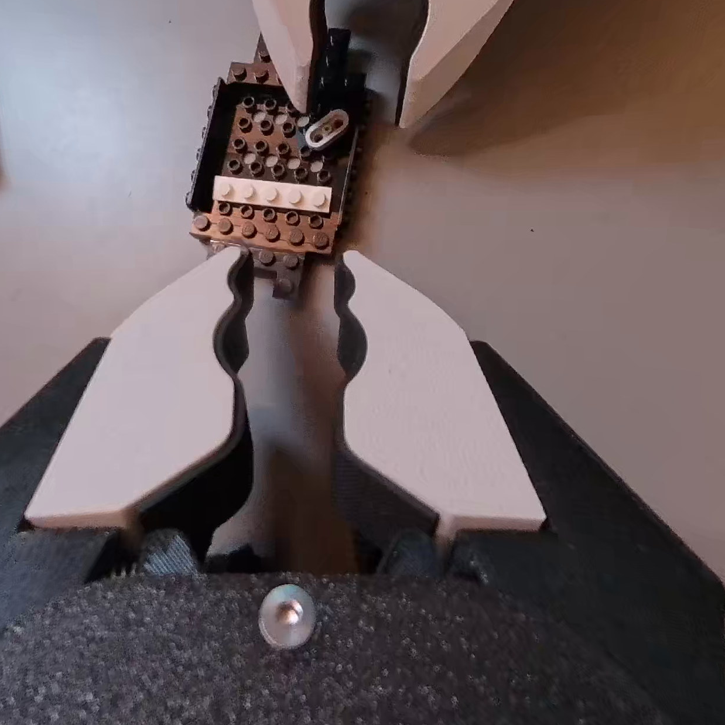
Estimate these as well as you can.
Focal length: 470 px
How far into the scene is pixel (x=581, y=563), counting from the camera in cm? 6.7 centimetres
Which one is farther, camera-wise: pixel (x=487, y=383) or pixel (x=604, y=342)? Pixel (x=604, y=342)
Where along the depth axis is pixel (x=278, y=482), counting from the camera in cm? 15.0 centimetres
From where this photo was taken, how far away is pixel (x=341, y=177) in cm? 15.0 centimetres
I want the depth gap: how far behind pixel (x=392, y=397) is pixel (x=662, y=317) in cm? 6.7 centimetres
